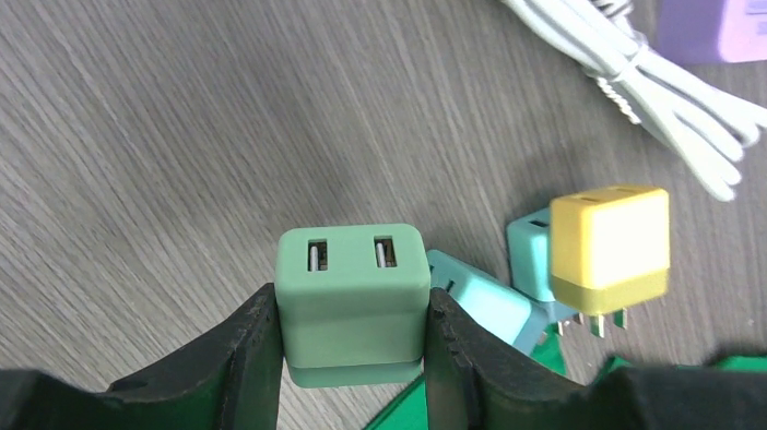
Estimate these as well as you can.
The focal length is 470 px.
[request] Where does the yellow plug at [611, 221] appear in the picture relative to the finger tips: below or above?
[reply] In the picture, the yellow plug at [611, 221] is above the finger tips.
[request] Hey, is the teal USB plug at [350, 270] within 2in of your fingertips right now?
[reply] yep
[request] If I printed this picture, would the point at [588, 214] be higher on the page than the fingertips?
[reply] Yep.
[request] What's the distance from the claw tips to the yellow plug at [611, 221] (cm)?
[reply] I estimate 10.1cm.
